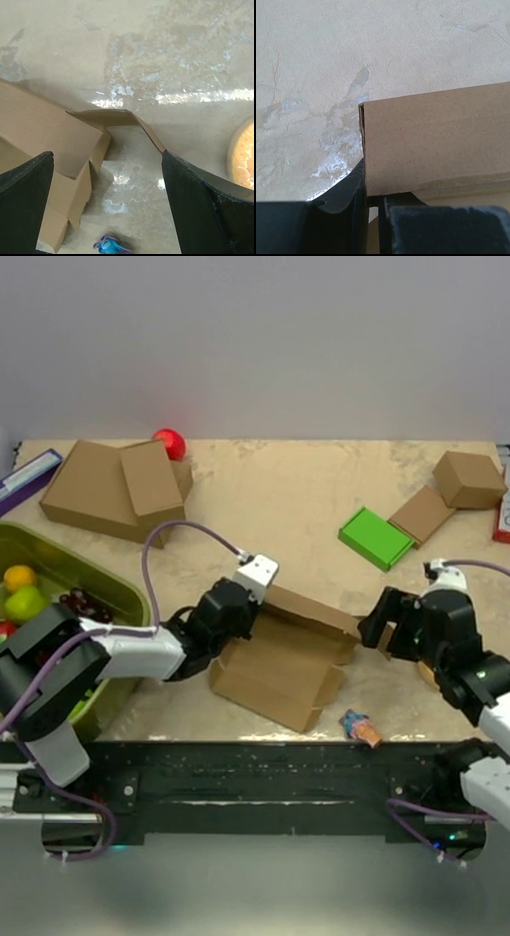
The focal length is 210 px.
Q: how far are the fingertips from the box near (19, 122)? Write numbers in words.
Ninety-seven millimetres

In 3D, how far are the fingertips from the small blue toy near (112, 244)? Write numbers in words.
One hundred fifty-one millimetres

